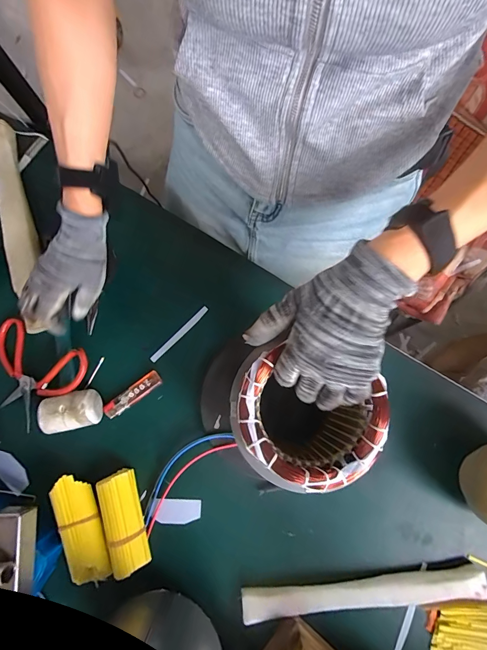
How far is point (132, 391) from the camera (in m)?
0.467
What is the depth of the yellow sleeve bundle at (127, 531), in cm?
43.1
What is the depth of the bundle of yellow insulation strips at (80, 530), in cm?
42.8
